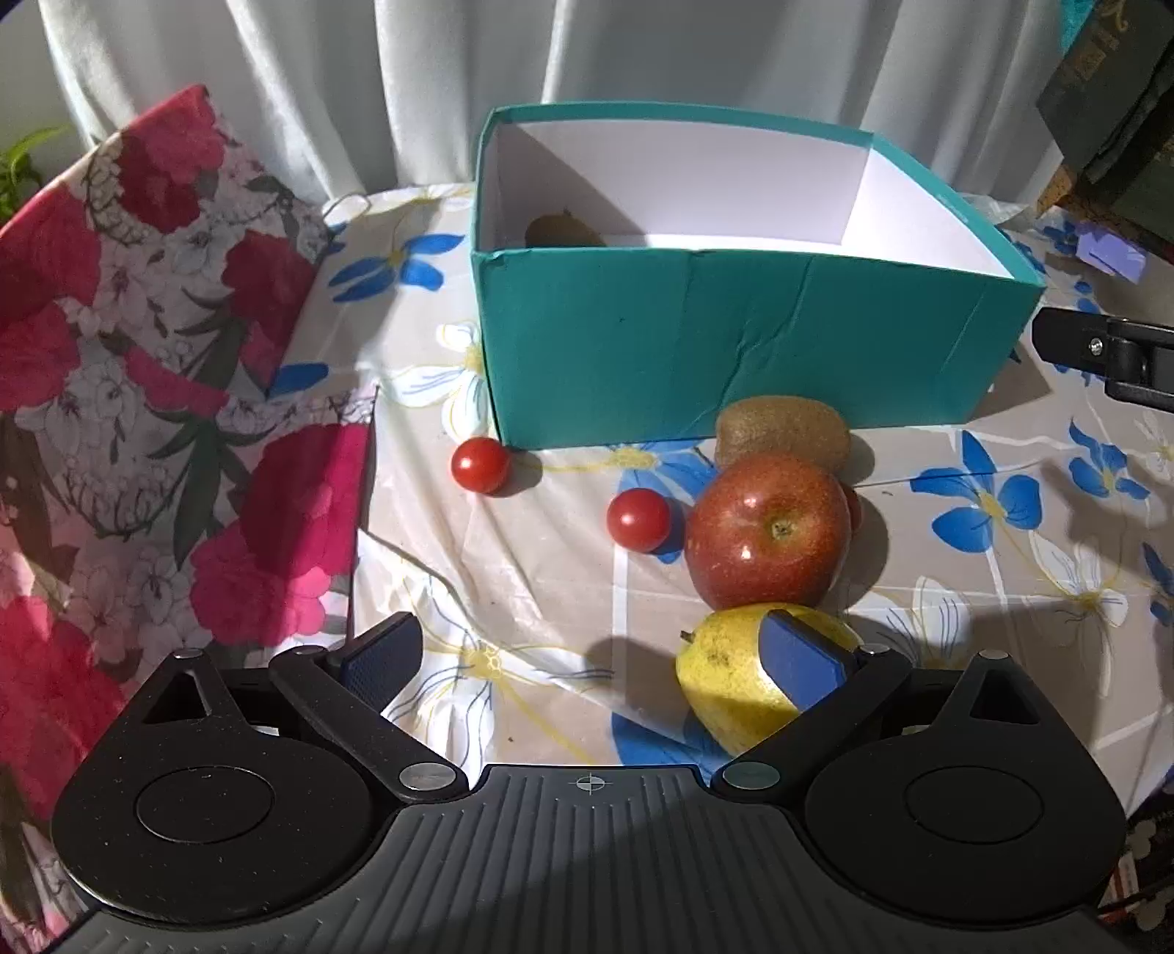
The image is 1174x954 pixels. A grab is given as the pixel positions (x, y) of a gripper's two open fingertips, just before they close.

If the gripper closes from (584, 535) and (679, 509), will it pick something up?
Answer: Yes

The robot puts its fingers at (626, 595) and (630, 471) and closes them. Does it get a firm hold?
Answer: No

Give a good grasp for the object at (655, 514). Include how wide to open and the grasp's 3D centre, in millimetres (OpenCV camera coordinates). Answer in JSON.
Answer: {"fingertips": [[580, 521], [693, 541]], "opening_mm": 49, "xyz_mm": [21, 20, 234]}

